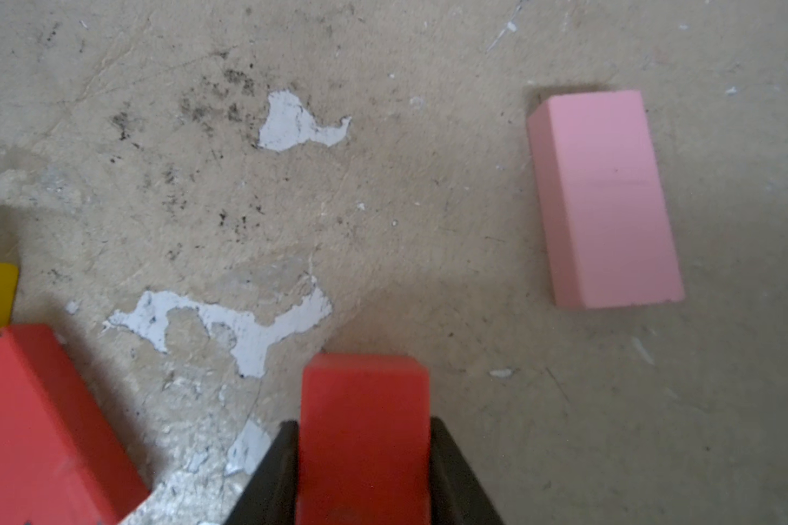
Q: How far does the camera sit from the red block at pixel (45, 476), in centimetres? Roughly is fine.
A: ~9 cm
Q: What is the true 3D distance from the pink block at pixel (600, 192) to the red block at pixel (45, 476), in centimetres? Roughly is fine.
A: ~17 cm
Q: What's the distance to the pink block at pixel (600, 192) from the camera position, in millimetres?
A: ~107 mm
